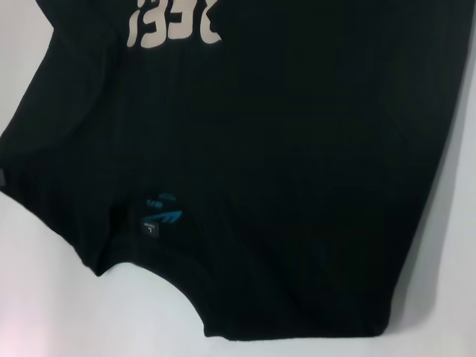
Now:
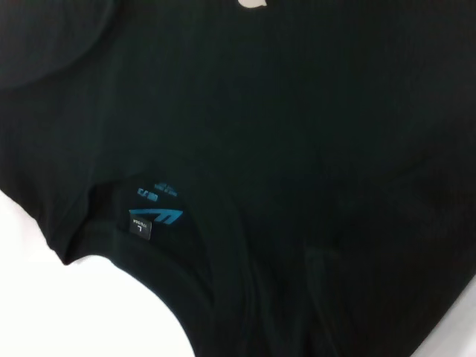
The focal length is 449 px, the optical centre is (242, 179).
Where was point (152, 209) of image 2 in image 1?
[159, 214]
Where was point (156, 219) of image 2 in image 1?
[162, 221]
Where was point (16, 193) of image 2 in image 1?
[55, 227]
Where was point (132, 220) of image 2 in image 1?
[143, 224]
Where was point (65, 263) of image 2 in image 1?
[97, 275]
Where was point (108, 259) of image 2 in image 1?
[131, 263]
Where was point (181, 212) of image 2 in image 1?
[181, 211]
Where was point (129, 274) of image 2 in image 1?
[147, 272]
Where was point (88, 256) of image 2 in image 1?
[116, 265]
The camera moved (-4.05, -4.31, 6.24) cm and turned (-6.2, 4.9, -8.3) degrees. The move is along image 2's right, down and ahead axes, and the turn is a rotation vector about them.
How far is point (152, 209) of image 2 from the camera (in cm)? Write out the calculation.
In image 1: (159, 214)
Lens distortion: small
With the camera's turn undone = (159, 214) rotated by (6.2, -4.9, 8.3) degrees = (118, 150)
Disparity in y = 150 - 209 = -59 px
Pixels from centre = 150 - 179 = -29 px
Depth = (focal length × move down - pixels from centre × move ahead) / disparity = (449 × (-4.31) - (-29) × 6.24) / (-59) = (-1935.19 - (-180.96)) / (-59) = -1754.23 / (-59) = 29.7 cm
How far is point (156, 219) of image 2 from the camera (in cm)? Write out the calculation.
In image 1: (162, 221)
Lens distortion: small
With the camera's turn undone = (162, 221) rotated by (6.2, -4.9, 8.3) degrees = (120, 158)
Disparity in y = 158 - 219 = -61 px
Pixels from centre = 158 - 179 = -21 px
Depth = (focal length × move down - pixels from centre × move ahead) / disparity = (449 × (-4.31) - (-21) × 6.24) / (-61) = (-1935.19 - (-131.04)) / (-61) = -1804.15 / (-61) = 29.6 cm
